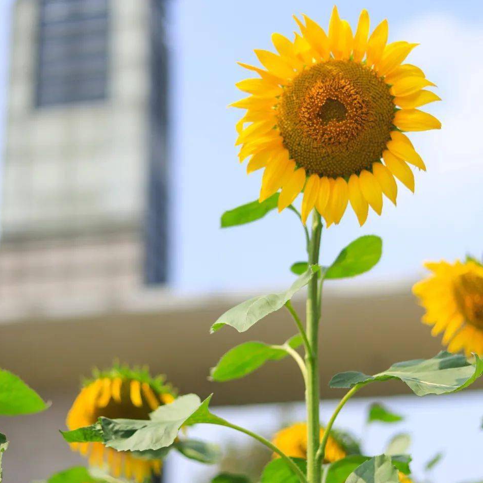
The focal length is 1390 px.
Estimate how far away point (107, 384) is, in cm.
171.7
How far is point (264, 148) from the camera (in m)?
1.38
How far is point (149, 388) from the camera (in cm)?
170.8
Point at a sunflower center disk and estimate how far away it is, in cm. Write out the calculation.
Location: (336, 118)
Opposite edges: (296, 161), (376, 75)
Apparent size = sqrt((376 - 296)^2 + (161 - 75)^2) = 117 px
Physical size: about 11.6 cm
Distance = focal length * physical size / apparent size = 1390 * 11.6 / 117 = 137.8 cm
